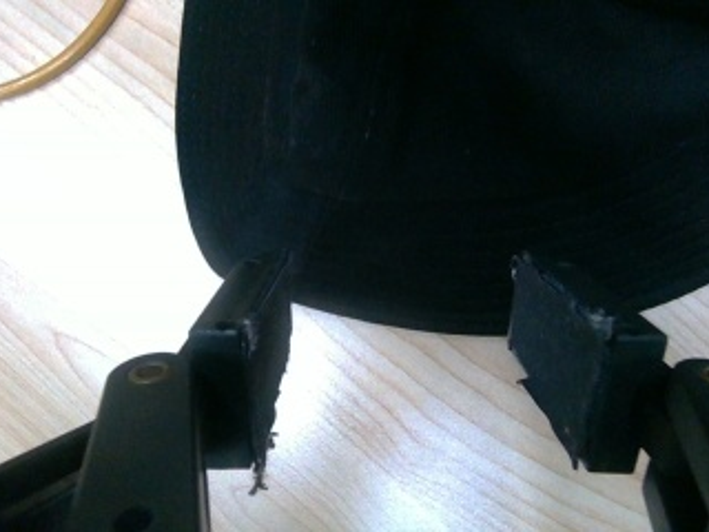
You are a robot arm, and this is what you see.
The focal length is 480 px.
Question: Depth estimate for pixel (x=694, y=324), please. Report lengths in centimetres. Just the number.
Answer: 18.5

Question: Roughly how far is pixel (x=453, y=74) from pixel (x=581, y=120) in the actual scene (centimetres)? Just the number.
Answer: 5.0

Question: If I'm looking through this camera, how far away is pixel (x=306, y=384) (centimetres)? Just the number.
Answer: 19.3

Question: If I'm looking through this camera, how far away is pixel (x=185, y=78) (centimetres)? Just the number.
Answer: 18.7

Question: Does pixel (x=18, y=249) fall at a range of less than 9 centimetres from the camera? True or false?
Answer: False

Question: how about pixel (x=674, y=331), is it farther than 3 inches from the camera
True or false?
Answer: True

